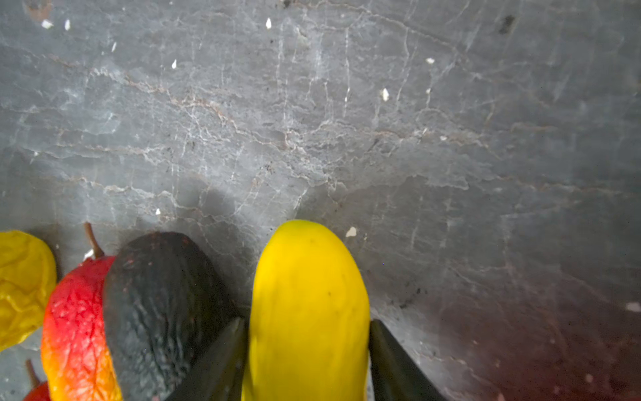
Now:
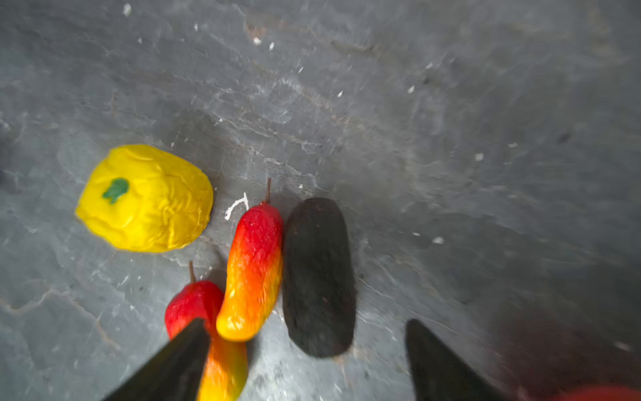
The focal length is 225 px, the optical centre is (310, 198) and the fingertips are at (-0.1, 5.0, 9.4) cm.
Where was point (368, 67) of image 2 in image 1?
[201, 10]
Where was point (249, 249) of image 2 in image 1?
[62, 341]
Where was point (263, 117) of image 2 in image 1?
[85, 133]
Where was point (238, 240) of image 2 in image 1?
[45, 332]
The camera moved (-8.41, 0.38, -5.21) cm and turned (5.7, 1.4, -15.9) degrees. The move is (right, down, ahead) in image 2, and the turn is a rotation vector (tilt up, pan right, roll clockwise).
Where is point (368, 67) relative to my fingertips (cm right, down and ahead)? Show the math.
Match in image 1: (201, 10)
Lens distortion: small
Without the rotation = (201, 10) rotated by (-5.7, -1.4, 15.9) degrees = (252, 23)
Shift in x = 252 - 368 = -116 px
Pixels from centre = 252 - 310 = -58 px
Depth = (focal length * move right - pixels from centre * move ahead) / shift = (225 * (-8.41) - (-58) * (-5.21)) / (-116) = (-1892.25 - 302.18) / (-116) = -2194.43 / (-116) = 18.9 cm
Right of the camera ~ 4.9 cm
Down from the camera ~ -10.4 cm
From the fingertips = (right, down, depth) - fingertips = (4.9, -10.4, 18.9) - (-0.1, 5.0, 9.4) = (5.0, -15.4, 9.5) cm
Between the fingers? no
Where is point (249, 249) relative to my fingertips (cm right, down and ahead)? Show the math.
Match in image 1: (62, 341)
Lens distortion: small
Without the rotation = (62, 341) rotated by (-5.7, -1.4, 15.9) degrees = (-1, 296)
Shift in x = -1 - 249 = -250 px
Pixels from centre = -1 - 310 = -311 px
Depth = (focal length * move right - pixels from centre * move ahead) / shift = (225 * (-8.41) - (-311) * (-5.21)) / (-250) = (-1892.25 - 1620.31) / (-250) = -3512.56 / (-250) = 14.1 cm
Right of the camera ~ -3.8 cm
Down from the camera ~ 3.0 cm
From the fingertips = (right, down, depth) - fingertips = (-3.8, 3.0, 14.1) - (-0.1, 5.0, 9.4) = (-3.7, -2.0, 4.7) cm
Between the fingers? no
